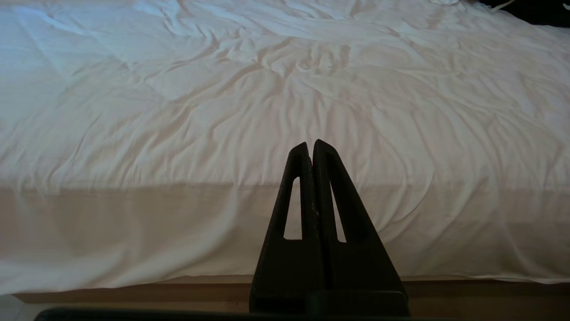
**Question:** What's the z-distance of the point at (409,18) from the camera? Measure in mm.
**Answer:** 866 mm

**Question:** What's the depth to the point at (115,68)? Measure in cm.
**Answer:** 56.0 cm

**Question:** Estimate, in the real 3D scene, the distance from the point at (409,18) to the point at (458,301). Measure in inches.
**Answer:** 33.4 in

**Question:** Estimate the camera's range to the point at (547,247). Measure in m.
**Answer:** 0.468 m

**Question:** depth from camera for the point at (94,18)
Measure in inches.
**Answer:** 29.3 in

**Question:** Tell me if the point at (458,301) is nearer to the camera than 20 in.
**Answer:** no

